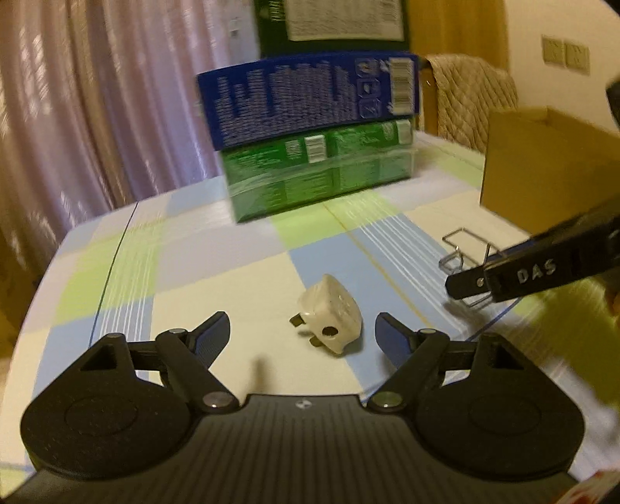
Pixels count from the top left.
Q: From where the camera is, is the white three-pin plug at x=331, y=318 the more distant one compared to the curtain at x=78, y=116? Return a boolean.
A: false
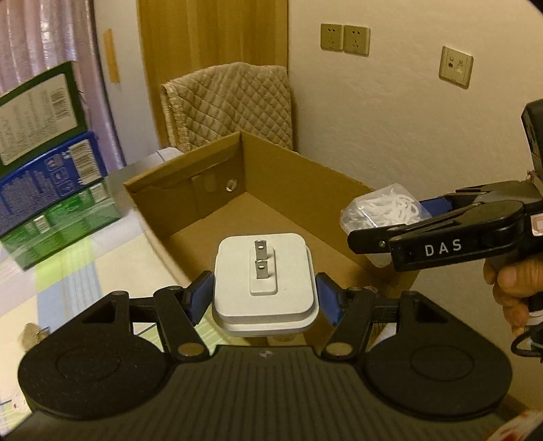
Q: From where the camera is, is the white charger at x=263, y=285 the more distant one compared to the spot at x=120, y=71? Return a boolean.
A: false
